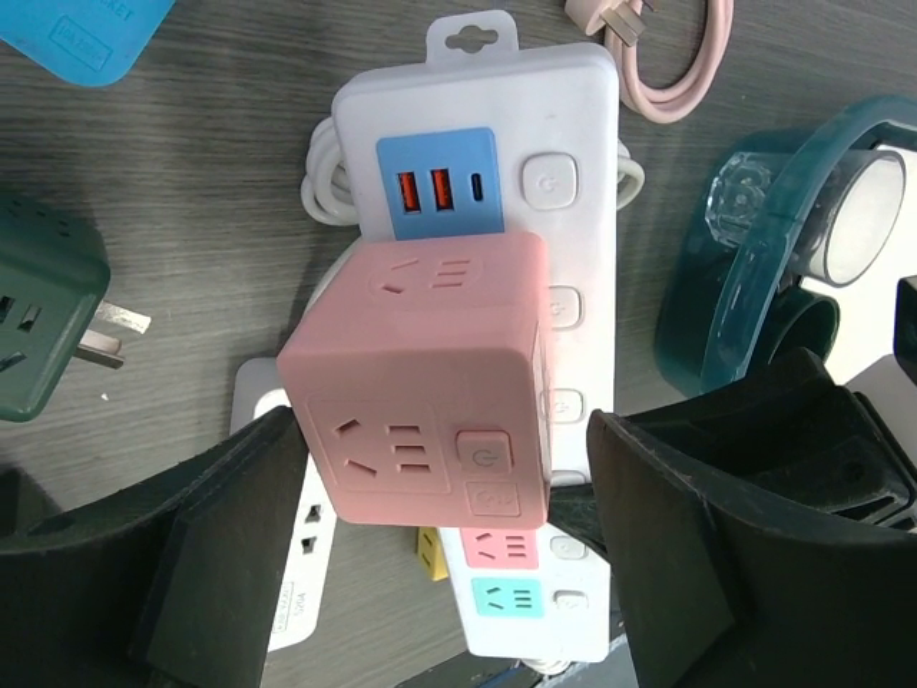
Prompt: how far ahead along the gripper direction is the white power strip at column 260, row 393
(in cm) A rough figure will do. Number only.
Response: 6

Prompt: Do you need to move left to be aligned with the white power strip at column 260, row 393? Write 1 for yes and 0 for no.
Response: 1

